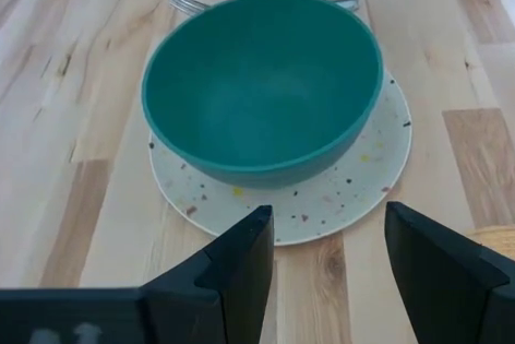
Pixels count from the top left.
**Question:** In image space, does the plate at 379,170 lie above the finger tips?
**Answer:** Yes

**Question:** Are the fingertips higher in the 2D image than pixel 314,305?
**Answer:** Yes

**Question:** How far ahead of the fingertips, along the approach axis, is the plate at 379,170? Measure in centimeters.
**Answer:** 13.7cm

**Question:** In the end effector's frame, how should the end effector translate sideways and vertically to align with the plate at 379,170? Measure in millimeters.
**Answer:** Right 49mm / down 39mm

